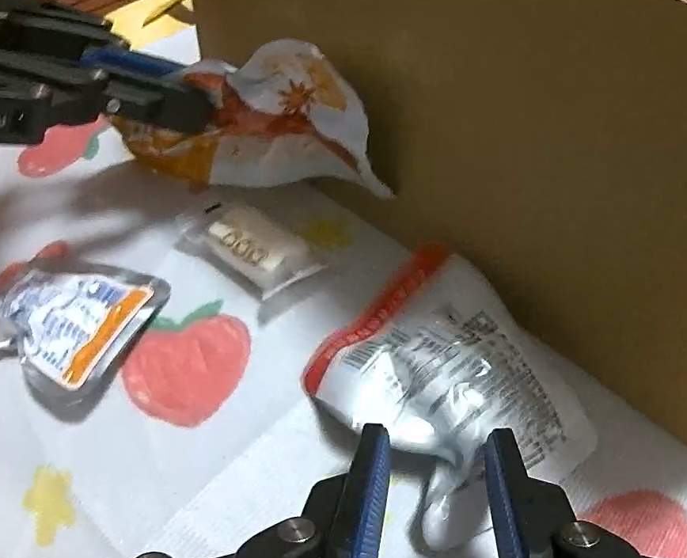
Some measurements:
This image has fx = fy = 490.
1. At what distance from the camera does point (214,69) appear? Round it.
Maybe 17 centimeters.
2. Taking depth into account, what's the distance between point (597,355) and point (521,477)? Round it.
That's roughly 7 centimeters.
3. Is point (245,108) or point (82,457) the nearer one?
Point (82,457) sits closer.
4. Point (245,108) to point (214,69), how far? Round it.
Close to 2 centimeters.
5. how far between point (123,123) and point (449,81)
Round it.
Close to 16 centimeters.
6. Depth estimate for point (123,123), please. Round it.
Somewhere near 21 centimeters.
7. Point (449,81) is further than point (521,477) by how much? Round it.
About 4 centimeters further away.
